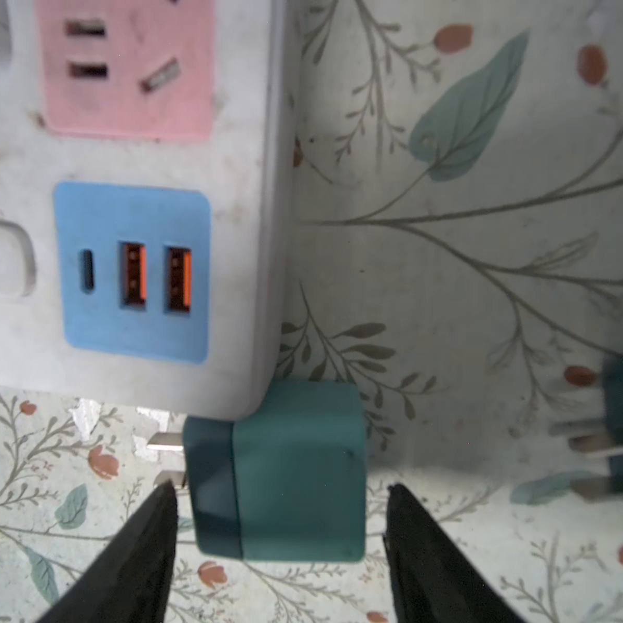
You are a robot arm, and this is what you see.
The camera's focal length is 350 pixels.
(1) Please work out how wide the green charger is.
Solution: Around 4.4 centimeters, I'd say.
(2) please estimate depth for the white power strip
Solution: I'd estimate 7.5 centimeters.
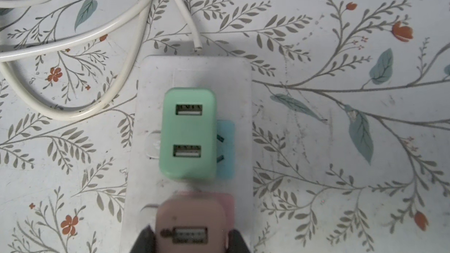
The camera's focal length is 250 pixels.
(3) please estimate depth for the green charger
Solution: I'd estimate 11.2 centimeters.
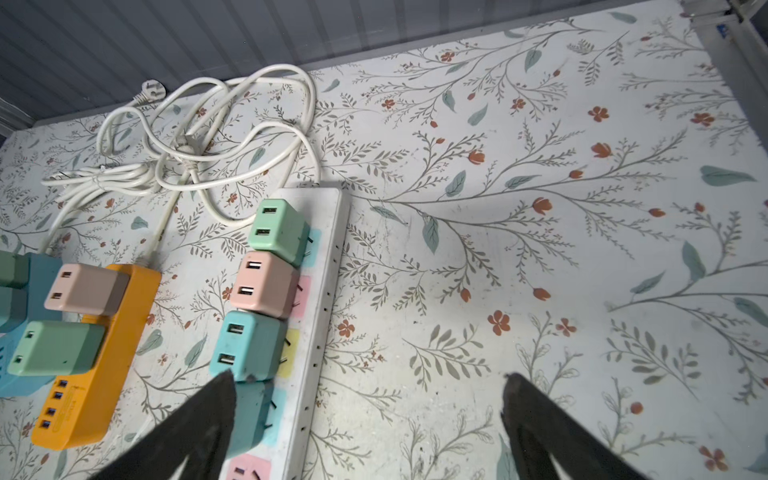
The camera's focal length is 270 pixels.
(4) please estimate depth for the white power strip
Solution: I'd estimate 18.9 centimeters.
